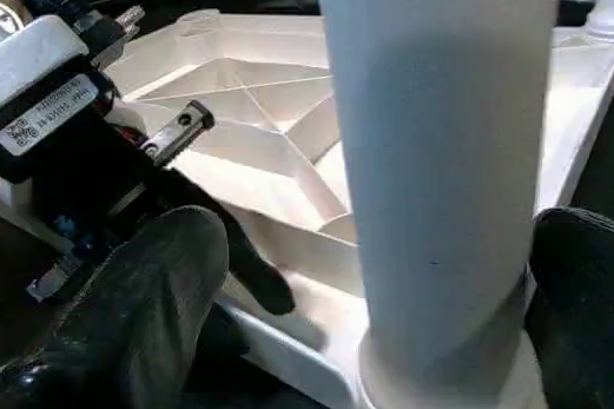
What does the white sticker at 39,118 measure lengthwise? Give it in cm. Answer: about 4 cm
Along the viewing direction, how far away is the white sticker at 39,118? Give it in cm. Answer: about 18 cm
